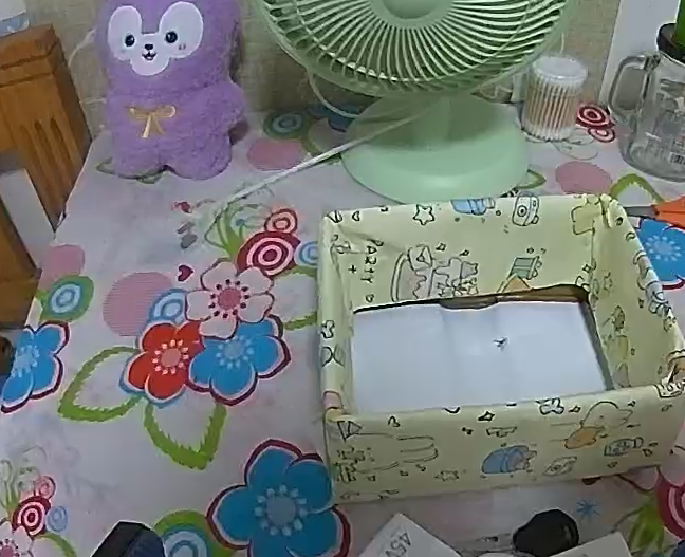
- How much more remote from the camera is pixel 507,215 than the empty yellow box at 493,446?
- That's about 8.3 centimeters.
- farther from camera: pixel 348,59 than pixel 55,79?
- no
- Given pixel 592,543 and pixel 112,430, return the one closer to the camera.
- pixel 592,543
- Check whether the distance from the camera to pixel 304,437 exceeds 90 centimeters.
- no
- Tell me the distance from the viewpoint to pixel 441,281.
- About 43.4 centimeters.
